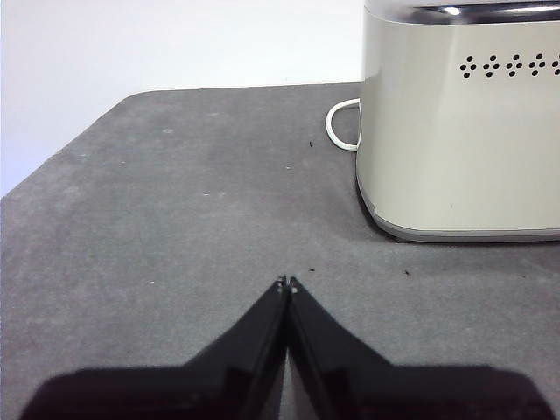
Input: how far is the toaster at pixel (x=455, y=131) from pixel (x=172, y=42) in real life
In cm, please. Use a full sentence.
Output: The direct distance between pixel (x=172, y=42) and the toaster at pixel (x=455, y=131) works out to 60.6 centimeters.
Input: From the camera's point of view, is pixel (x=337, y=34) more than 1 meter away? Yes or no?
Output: no
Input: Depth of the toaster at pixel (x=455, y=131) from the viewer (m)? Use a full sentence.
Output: The camera is separated from the toaster at pixel (x=455, y=131) by 0.264 meters.
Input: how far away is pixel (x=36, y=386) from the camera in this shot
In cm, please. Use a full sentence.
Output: From the lens, pixel (x=36, y=386) is about 24.7 centimeters away.
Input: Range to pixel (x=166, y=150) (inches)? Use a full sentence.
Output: Pixel (x=166, y=150) sits 21.1 inches from the camera.
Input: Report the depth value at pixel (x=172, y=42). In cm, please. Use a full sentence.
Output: The distance between the lens and pixel (x=172, y=42) is 71.7 centimeters.
